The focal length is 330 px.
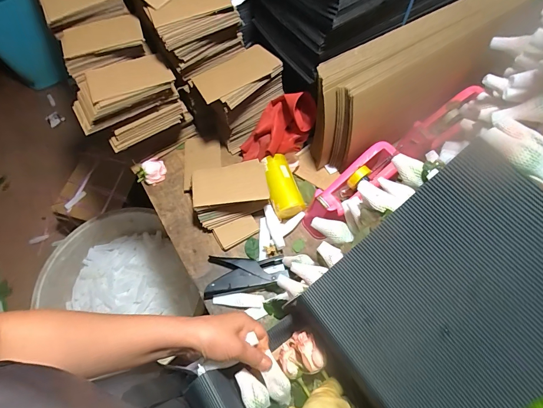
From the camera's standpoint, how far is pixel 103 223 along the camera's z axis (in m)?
1.152

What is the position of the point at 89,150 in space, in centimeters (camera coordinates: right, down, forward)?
(-73.6, -21.6, 132.8)

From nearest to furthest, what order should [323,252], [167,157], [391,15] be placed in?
[323,252], [391,15], [167,157]

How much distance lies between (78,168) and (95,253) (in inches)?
13.94

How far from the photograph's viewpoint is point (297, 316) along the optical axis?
1.707 ft

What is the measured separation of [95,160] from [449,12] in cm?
129.0

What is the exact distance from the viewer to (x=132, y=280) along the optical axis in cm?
120.3

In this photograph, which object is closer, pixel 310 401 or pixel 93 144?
pixel 310 401

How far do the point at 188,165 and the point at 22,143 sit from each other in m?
1.696

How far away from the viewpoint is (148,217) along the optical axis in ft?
3.874

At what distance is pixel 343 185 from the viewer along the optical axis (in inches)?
23.90

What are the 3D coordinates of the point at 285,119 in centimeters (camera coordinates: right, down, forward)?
(2.9, -17.4, 67.8)

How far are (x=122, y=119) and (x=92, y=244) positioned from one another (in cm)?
76.9

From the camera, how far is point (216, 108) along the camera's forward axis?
621 millimetres

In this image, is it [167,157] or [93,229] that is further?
[93,229]

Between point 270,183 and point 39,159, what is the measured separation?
5.566 feet

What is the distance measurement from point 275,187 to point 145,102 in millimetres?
289

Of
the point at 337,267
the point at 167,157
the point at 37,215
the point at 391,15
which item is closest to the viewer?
the point at 337,267

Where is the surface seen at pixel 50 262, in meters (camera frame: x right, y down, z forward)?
(-0.738, 0.194, 1.094)

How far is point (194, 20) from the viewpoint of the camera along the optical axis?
0.552m

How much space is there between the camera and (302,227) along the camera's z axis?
64.6cm

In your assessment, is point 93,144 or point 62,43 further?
point 93,144

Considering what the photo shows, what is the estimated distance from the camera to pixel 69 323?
37.8 centimetres
